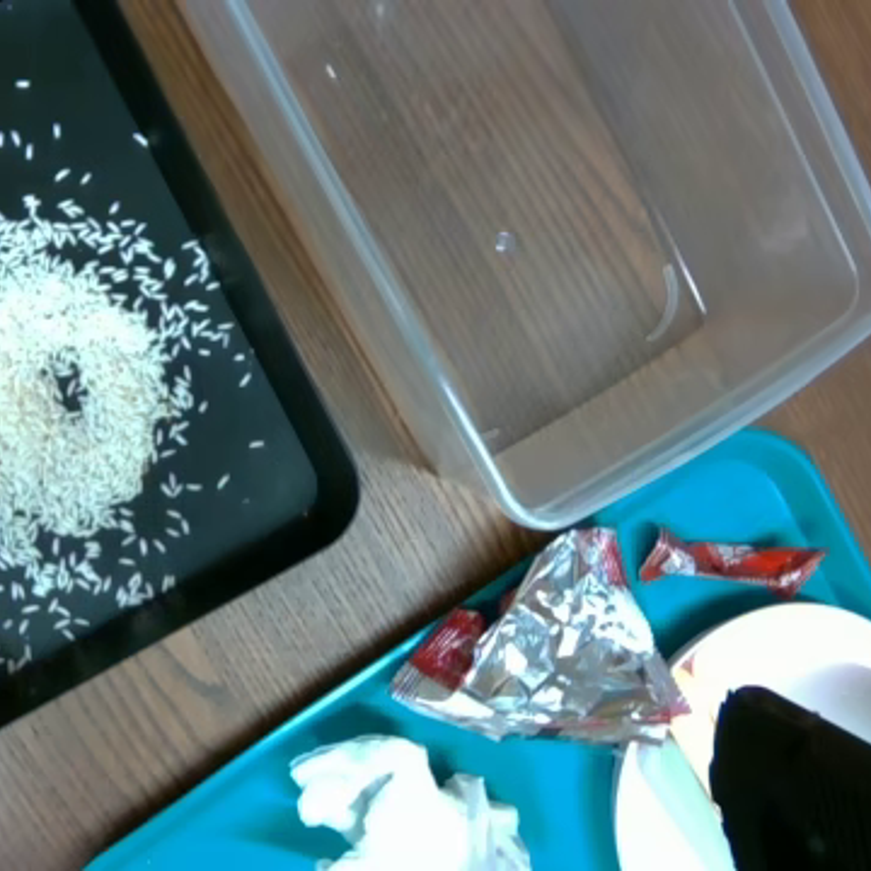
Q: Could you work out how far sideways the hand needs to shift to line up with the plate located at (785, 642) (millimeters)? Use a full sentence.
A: Lining my fingers up with the plate located at (785, 642) takes a sideways move of 210 millimeters to the right.
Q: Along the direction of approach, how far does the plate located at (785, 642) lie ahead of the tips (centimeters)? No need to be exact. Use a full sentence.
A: Counting only the direction the gripper points, the plate located at (785, 642) is ahead of the jaw tips by 22 centimeters.
